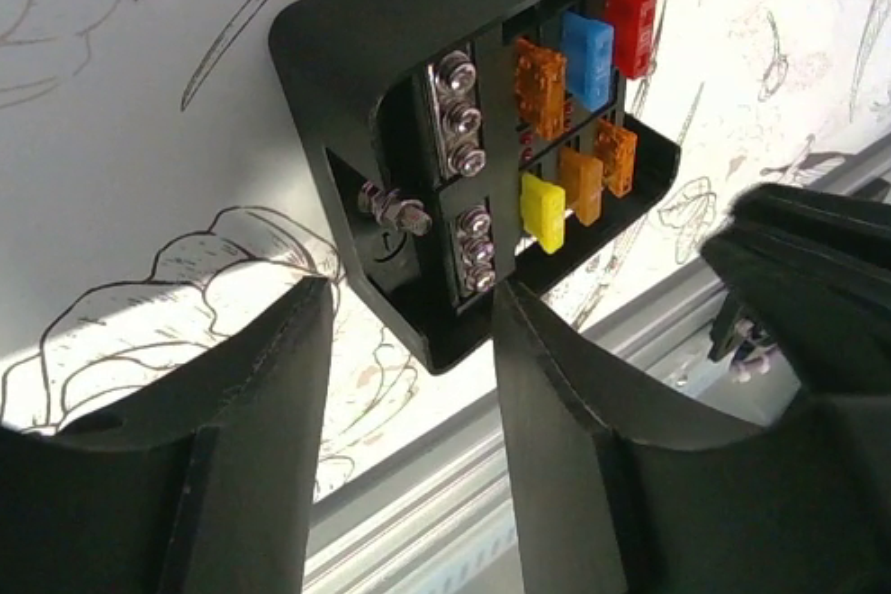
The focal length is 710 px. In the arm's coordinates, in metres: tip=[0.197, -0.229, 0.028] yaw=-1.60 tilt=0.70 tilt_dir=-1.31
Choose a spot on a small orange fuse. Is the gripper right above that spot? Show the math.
Small orange fuse: pixel (539, 87)
Where the gripper would land: (368, 273)
Gap right in the picture ≈ 0.030 m
Gap up in the picture ≈ 0.043 m
Picture right, in the arm's axes = (cos(yaw), sin(yaw)) = (cos(-1.60), sin(-1.60)) = (-0.029, -1.000)
Picture up, in the arm's axes = (-sin(yaw), cos(yaw)) = (1.000, -0.029)
Move = gap right × picture right + gap up × picture up = 0.030 × (-0.029, -1.000) + 0.043 × (1.000, -0.029) = (0.042, -0.031) m
New position = tip + move = (0.197, -0.229) + (0.042, -0.031) = (0.239, -0.260) m
Length of the move = √(0.042² + (-0.031)²) = 0.052 m
Lined up (within 0.02 m)? 0.052 ≥ 0.02, so no
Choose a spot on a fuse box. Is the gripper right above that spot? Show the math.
Fuse box: pixel (456, 74)
Where the gripper would land: (368, 273)
Gap right in the picture ≈ 0.012 m
Gap up in the picture ≈ 0.051 m
Picture right, in the arm's axes = (cos(yaw), sin(yaw)) = (cos(-1.60), sin(-1.60)) = (-0.029, -1.000)
Picture up, in the arm's axes = (-sin(yaw), cos(yaw)) = (1.000, -0.029)
Move = gap right × picture right + gap up × picture up = 0.012 × (-0.029, -1.000) + 0.051 × (1.000, -0.029) = (0.051, -0.013) m
New position = tip + move = (0.197, -0.229) + (0.051, -0.013) = (0.248, -0.242) m
Length of the move = √(0.051² + (-0.013)²) = 0.053 m
Lined up (within 0.02 m)? 0.053 ≥ 0.02, so no
